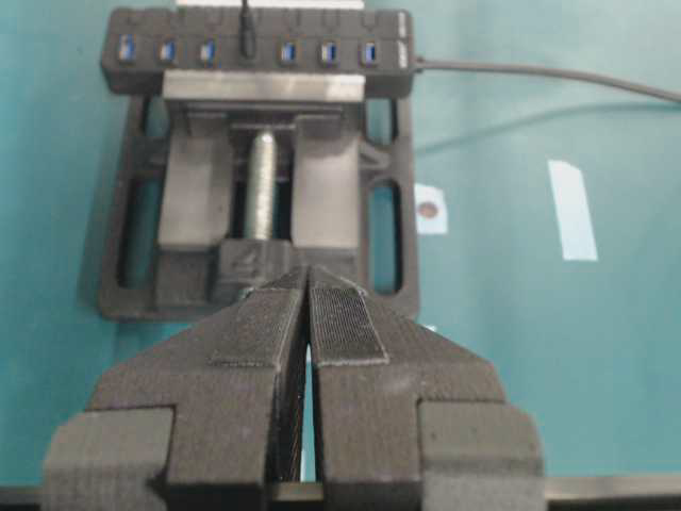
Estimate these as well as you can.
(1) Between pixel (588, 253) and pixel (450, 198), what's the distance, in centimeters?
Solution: 6.8 cm
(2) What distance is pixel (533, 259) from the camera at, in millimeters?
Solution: 310 mm
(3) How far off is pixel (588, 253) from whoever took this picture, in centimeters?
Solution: 31.1 cm
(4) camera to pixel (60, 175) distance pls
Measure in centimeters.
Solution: 32.6 cm
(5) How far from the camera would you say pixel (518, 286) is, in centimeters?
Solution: 30.3 cm
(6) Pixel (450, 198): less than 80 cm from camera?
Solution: Yes
